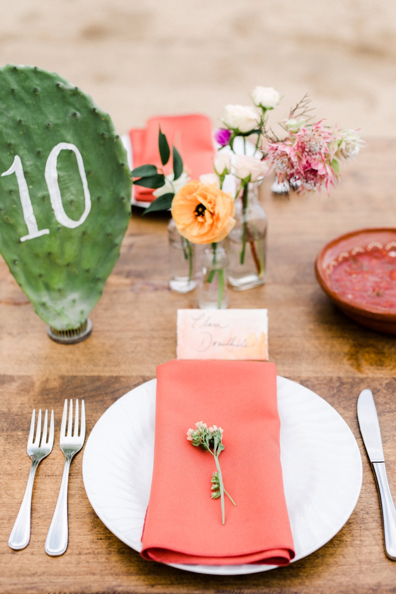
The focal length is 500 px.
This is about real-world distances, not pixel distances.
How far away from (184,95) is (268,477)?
12.4 feet

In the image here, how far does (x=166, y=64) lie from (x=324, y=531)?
181 inches

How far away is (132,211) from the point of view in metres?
1.28

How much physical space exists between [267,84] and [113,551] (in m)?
4.16

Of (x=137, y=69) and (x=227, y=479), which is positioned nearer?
(x=227, y=479)

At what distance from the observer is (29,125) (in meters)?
0.77

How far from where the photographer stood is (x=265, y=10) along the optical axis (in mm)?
5523

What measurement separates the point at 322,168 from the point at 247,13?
5515 millimetres

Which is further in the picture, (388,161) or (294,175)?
(388,161)

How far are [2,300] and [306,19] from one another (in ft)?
17.8

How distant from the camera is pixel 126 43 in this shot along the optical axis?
4.88 metres

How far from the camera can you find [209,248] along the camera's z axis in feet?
3.01

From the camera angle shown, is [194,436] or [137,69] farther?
[137,69]

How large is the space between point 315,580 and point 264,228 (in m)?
0.62

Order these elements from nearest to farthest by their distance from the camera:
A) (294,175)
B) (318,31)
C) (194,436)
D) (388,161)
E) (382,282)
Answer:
(194,436), (294,175), (382,282), (388,161), (318,31)

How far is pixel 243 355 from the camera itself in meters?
0.85

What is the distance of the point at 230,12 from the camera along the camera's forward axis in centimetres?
546

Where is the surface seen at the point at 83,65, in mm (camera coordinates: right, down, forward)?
(-1016, -2050, 4457)

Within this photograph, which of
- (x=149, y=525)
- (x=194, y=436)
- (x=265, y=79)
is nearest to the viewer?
(x=149, y=525)

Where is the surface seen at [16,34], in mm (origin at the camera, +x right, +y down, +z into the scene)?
(-1839, -2654, 5102)

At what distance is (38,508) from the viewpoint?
63cm

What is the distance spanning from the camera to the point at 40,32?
5.14 metres

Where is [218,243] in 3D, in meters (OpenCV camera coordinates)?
(0.04, -0.10, 0.92)
